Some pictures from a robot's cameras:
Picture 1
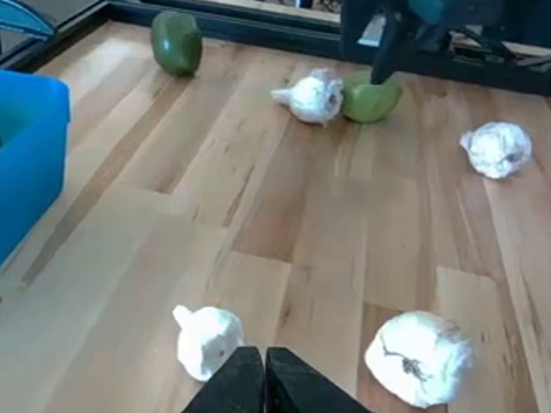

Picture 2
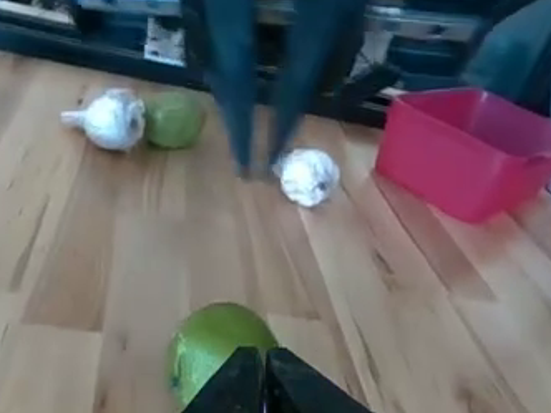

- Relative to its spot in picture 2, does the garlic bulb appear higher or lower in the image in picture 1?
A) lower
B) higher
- A
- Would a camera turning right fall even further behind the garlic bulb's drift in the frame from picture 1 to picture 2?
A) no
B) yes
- B
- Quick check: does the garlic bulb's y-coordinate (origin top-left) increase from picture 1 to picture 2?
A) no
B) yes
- A
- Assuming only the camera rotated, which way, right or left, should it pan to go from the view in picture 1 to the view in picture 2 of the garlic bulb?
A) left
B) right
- B
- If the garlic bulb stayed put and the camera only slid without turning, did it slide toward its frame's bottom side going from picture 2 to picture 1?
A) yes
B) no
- B
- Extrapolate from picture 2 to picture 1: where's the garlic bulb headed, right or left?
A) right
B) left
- A
